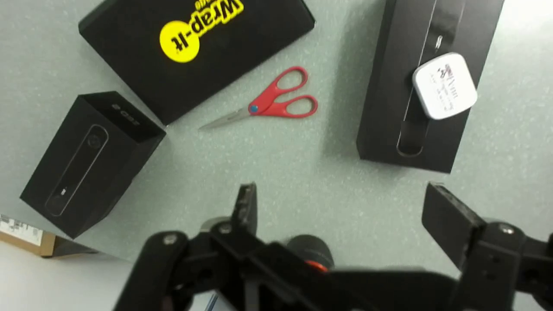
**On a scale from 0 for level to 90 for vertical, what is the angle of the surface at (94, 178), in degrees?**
2 deg

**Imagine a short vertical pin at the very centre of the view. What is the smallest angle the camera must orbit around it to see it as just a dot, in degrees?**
19 deg

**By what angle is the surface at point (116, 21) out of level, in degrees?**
10 deg

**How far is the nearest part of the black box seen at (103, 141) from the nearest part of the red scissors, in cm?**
5.6 centimetres

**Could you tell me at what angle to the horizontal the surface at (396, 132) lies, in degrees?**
4 deg

